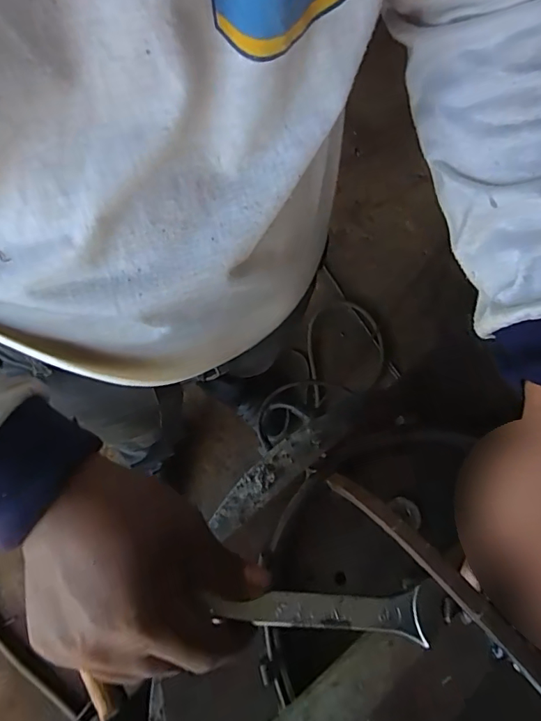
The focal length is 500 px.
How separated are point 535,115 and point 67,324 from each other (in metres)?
0.25

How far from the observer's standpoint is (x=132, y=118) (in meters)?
0.19

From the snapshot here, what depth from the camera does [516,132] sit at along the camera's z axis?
0.22 meters

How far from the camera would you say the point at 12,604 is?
111.3 cm

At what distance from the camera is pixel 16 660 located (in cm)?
105.1

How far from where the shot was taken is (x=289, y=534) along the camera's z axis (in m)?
0.36

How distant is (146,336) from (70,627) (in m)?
0.14

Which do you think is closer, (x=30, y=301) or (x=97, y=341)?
(x=30, y=301)

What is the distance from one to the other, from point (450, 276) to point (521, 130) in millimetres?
1161

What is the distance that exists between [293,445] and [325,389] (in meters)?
0.81

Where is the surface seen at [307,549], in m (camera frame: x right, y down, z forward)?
(0.026, 0.130, 0.360)

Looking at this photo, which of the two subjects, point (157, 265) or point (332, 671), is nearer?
point (157, 265)

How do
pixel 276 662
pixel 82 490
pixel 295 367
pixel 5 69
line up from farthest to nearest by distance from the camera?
pixel 295 367 > pixel 276 662 > pixel 82 490 > pixel 5 69

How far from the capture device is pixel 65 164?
0.20m

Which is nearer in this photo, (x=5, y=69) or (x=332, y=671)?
(x=5, y=69)

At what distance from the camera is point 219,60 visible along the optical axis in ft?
0.58

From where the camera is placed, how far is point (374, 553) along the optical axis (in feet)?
1.19

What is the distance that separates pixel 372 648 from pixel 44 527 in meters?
0.20

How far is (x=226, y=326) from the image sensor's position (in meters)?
0.29

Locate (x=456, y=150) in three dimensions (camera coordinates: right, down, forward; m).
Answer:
(0.095, -0.107, 0.247)

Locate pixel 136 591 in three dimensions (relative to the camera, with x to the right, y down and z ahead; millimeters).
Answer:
(-63, 107, 245)

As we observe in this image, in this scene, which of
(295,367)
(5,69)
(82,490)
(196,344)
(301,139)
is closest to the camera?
(5,69)

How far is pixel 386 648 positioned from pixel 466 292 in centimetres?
113.5
